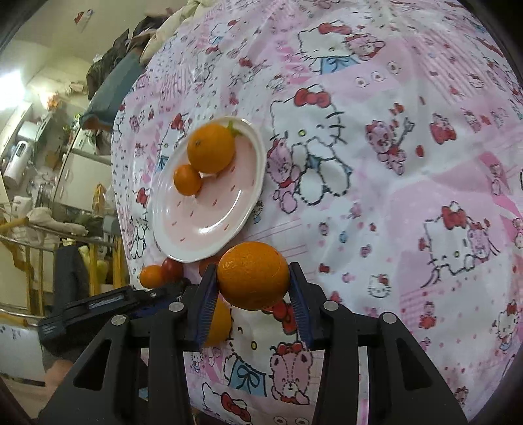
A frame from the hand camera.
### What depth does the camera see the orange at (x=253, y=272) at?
That's 10.0 cm.

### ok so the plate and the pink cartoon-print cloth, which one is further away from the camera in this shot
The farther one is the plate.

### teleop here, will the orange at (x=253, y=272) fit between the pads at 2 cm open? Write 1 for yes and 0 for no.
0

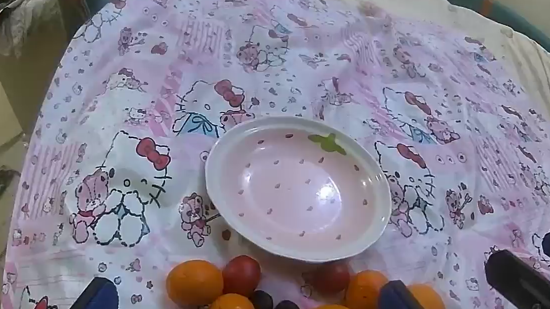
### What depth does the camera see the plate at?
That's 34.1 cm.

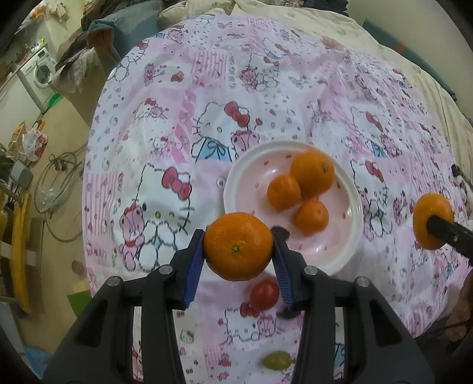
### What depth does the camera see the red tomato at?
That's 17.2 cm.

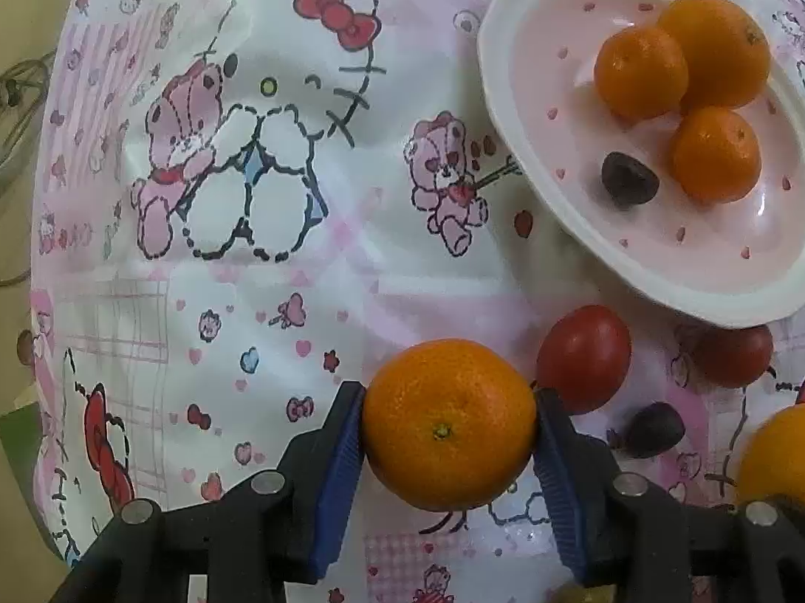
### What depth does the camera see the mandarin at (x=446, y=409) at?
That's 9.8 cm.

